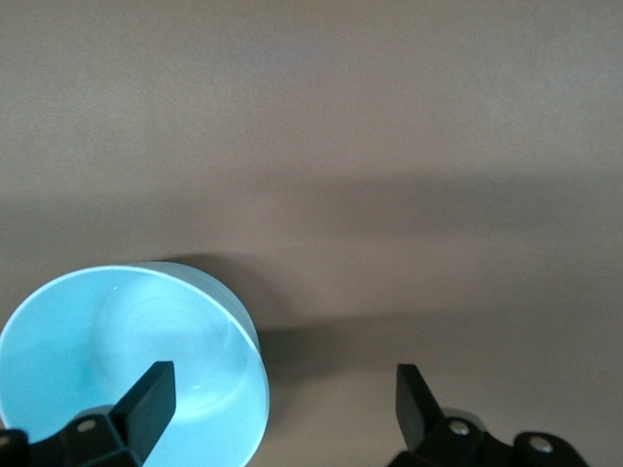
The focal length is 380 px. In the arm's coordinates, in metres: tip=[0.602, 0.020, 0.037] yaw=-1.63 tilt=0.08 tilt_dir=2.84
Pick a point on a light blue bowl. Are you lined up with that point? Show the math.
Light blue bowl: at (83, 338)
Spot straight below the gripper: (294, 332)
Gap right in the image: about -0.111 m
Gap up in the image: about -0.001 m
Image right, in the arm's axes = (cos(yaw), sin(yaw)) = (cos(-1.63), sin(-1.63)) = (-0.059, -0.998)
Image up, in the arm's axes = (-sin(yaw), cos(yaw)) = (0.998, -0.059)
Move = gap right * image right + gap up * image up = -0.111 * (-0.059, -0.998) + (-0.001) * (0.998, -0.059) = (0.006, 0.111) m
Target = tip + move = (0.602, 0.020) + (0.006, 0.111) = (0.608, 0.131) m
Distance to move = sqrt(0.006^2 + 0.111^2) = 0.111 m
Lined up (within 0.02 m)? 0.111 >= 0.02, so no
